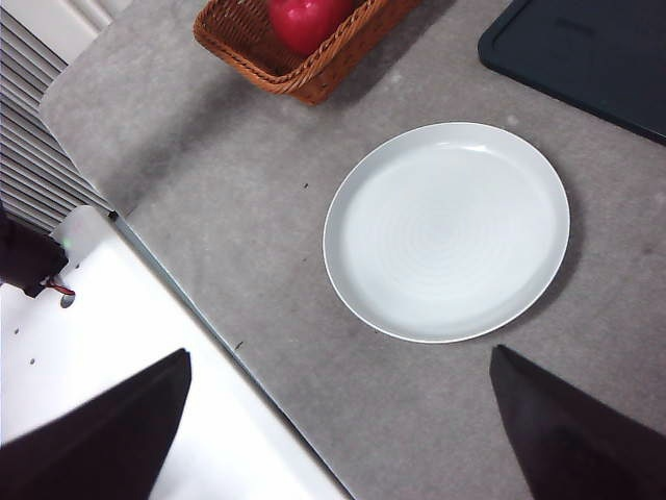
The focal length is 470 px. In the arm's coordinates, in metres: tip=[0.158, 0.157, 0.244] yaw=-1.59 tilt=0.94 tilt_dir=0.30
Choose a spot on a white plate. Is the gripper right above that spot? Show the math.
White plate: at (447, 230)
Where the gripper would land: (475, 452)
Error right in the image ≈ 0.002 m
Error up in the image ≈ 0.159 m
Image right, in the arm's axes = (cos(yaw), sin(yaw)) = (cos(-1.59), sin(-1.59)) = (-0.019, -1.000)
Image up, in the arm's axes = (-sin(yaw), cos(yaw)) = (1.000, -0.019)
Move = error right × image right + error up × image up = 0.002 × (-0.019, -1.000) + 0.159 × (1.000, -0.019) = (0.159, -0.005) m
Target = tip + move = (0.158, 0.157) + (0.159, -0.005) = (0.317, 0.152) m
Length of the move = √(0.159² + (-0.005)²) = 0.159 m
Lined up (within 0.02 m)? 0.159 ≥ 0.02, so no
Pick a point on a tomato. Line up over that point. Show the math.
Tomato: at (308, 19)
Where the gripper would land: (475, 452)
Error right in the image ≈ -0.095 m
Error up in the image ≈ 0.375 m
Image right, in the arm's axes = (cos(yaw), sin(yaw)) = (cos(-1.59), sin(-1.59)) = (-0.019, -1.000)
Image up, in the arm's axes = (-sin(yaw), cos(yaw)) = (1.000, -0.019)
Move = error right × image right + error up × image up = -0.095 × (-0.019, -1.000) + 0.375 × (1.000, -0.019) = (0.377, 0.088) m
Target = tip + move = (0.158, 0.157) + (0.377, 0.088) = (0.535, 0.245) m
Length of the move = √(0.377² + 0.088²) = 0.387 m
Lined up before the move (within 0.02 m)? 0.387 ≥ 0.02, so no
